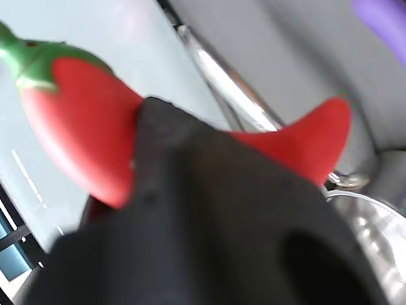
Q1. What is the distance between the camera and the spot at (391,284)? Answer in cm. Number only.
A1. 36.3

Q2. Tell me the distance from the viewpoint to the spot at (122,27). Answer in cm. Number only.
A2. 49.2

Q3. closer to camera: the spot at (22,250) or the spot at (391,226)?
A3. spot at (391,226)

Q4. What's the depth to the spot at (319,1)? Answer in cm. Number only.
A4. 29.4

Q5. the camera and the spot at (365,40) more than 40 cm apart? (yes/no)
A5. No.

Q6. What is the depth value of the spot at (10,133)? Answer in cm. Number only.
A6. 41.9

